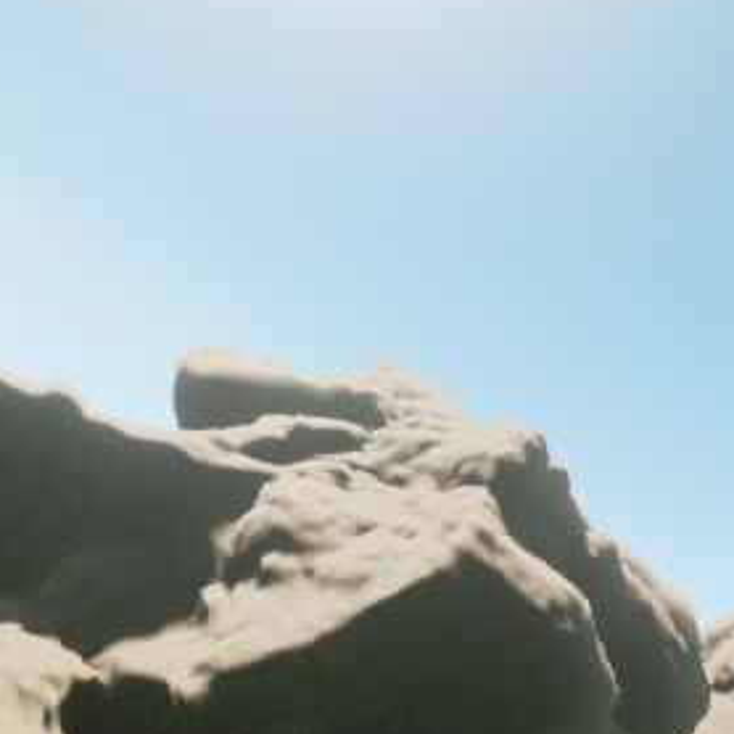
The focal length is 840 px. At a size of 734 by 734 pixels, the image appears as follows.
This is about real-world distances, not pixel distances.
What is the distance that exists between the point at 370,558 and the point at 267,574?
5238 mm

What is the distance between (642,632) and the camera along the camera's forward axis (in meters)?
61.9

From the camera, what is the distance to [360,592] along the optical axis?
39421 millimetres

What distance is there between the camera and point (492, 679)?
38.5 m

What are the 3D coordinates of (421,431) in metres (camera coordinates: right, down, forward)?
(3.80, 5.11, 58.65)

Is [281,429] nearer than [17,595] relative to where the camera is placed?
No

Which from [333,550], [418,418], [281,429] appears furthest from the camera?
[418,418]

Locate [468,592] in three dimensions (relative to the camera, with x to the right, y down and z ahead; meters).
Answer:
(5.13, 11.72, 41.23)

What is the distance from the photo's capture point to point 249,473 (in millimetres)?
50433

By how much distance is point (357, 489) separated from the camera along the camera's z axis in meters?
52.1

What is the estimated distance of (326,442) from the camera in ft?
192

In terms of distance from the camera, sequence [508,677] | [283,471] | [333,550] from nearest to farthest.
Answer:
[508,677] < [333,550] < [283,471]

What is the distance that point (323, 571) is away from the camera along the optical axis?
41.3 metres

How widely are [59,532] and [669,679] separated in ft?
144

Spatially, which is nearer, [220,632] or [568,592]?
[220,632]

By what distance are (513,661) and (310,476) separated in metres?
17.2

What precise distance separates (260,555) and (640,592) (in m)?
36.0

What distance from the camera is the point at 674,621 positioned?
66.9 meters

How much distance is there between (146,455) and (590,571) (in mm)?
32489

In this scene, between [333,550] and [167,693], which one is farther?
[333,550]

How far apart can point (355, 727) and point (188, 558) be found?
43.4ft

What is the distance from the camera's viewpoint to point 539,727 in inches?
1516

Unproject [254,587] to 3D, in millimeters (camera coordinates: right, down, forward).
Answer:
(-5514, 11236, 40587)
